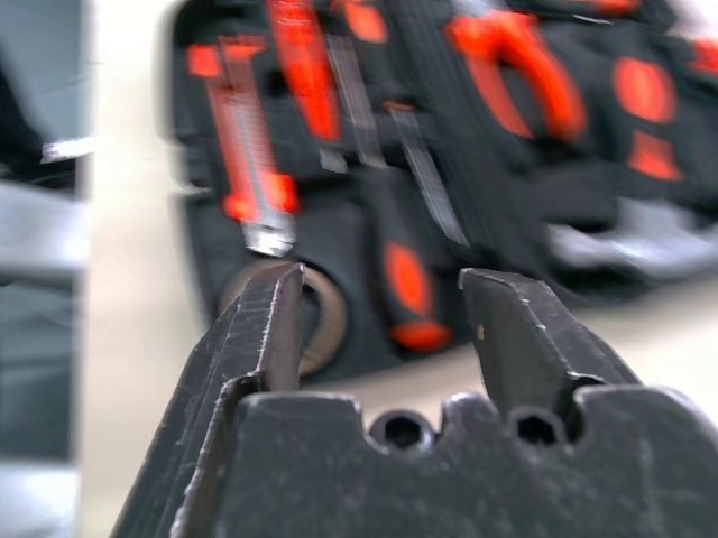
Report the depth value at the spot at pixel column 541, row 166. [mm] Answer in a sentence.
It's about 223 mm away.
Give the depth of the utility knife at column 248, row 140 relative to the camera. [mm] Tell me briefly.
About 229 mm.
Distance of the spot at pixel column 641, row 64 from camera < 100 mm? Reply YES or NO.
NO
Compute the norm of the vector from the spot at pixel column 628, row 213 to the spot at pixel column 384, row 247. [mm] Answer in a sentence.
I get 119 mm.
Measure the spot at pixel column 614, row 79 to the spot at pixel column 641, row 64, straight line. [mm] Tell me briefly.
18 mm or so.
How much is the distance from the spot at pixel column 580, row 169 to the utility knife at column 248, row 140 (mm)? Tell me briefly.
169 mm or so.
